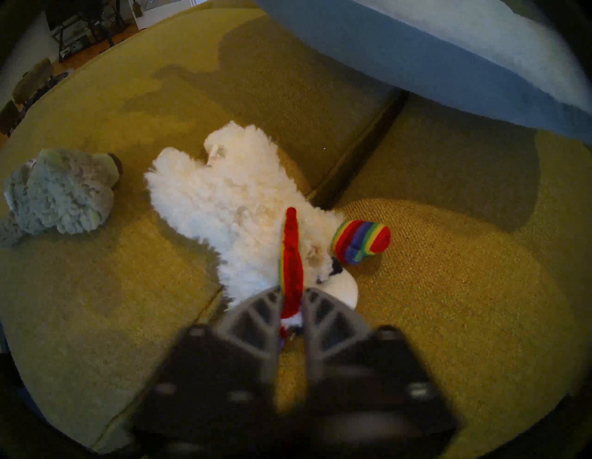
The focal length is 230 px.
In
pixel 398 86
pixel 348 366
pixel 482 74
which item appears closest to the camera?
pixel 348 366

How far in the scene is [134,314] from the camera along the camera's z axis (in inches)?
5.29

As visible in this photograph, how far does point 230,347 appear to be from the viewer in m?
0.069

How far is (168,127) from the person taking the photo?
0.192 metres

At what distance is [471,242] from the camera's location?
13.8cm

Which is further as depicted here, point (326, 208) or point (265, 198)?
point (326, 208)

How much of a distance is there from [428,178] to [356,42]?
11.3 cm

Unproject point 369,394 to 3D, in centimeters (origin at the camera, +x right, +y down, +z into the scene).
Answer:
(1.9, 4.2, 5.1)

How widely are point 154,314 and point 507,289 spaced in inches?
9.15

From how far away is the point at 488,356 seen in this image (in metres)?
0.106

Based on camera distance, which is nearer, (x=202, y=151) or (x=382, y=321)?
(x=382, y=321)

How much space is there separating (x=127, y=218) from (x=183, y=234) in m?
0.057

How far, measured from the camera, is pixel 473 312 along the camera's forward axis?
0.118 m

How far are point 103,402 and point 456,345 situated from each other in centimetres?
23.1

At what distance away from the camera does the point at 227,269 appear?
122 mm

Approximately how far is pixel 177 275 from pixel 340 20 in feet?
0.669

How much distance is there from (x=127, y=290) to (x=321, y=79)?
261 mm

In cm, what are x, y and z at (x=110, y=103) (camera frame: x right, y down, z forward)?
(-21.2, -14.5, 22.2)

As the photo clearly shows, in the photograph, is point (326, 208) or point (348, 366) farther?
point (326, 208)

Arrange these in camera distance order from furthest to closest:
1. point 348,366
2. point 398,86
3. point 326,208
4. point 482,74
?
point 326,208
point 398,86
point 482,74
point 348,366

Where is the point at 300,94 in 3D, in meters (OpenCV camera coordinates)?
(0.009, -0.135, 0.218)

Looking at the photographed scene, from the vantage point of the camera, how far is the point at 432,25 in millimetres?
99

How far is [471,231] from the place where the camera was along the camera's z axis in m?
0.142
